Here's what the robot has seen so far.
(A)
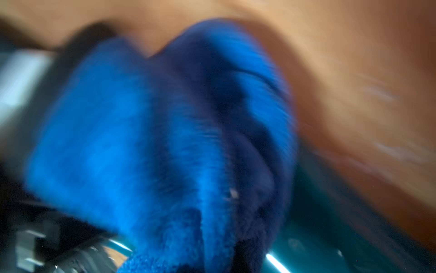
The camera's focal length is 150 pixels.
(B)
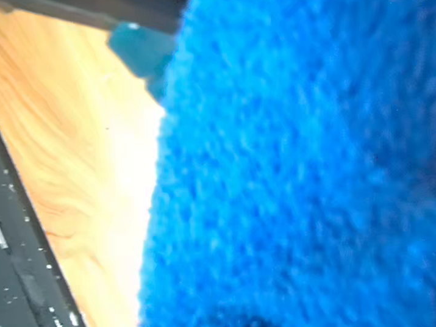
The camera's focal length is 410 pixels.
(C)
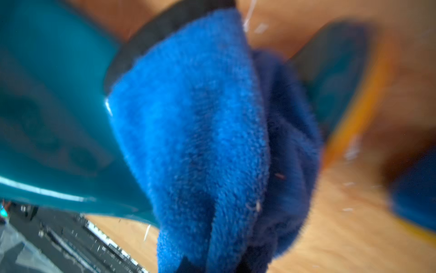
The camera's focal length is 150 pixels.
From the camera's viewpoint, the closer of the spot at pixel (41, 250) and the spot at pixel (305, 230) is the spot at pixel (305, 230).
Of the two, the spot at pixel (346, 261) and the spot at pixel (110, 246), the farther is the spot at pixel (110, 246).
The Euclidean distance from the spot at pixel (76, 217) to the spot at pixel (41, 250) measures 0.110 m.
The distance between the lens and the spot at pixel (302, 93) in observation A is 0.096 m.
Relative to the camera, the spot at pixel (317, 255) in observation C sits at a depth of 0.179 m.
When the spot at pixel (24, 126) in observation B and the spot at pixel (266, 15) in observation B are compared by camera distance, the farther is the spot at pixel (24, 126) in observation B.
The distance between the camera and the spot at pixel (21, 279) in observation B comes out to 0.220 m.
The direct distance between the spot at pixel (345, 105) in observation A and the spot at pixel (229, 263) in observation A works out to 0.104 m.
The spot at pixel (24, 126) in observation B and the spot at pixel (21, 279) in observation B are 0.072 m apart.
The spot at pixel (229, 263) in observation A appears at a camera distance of 0.069 m.
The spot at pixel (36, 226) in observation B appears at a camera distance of 0.220 m.
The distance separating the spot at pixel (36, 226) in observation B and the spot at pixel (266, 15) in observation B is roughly 0.199 m.
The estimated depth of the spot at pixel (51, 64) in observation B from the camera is 0.225 m.
